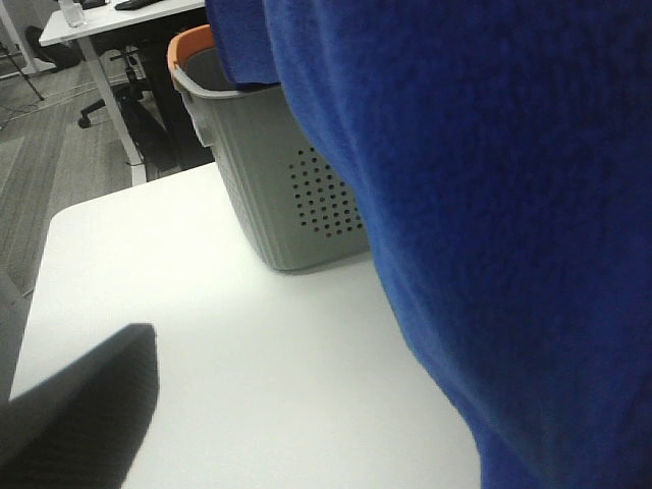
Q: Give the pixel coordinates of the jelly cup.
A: Not visible.
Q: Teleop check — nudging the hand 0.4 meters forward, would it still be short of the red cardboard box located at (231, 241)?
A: Not in this picture.
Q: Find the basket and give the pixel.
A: (266, 173)
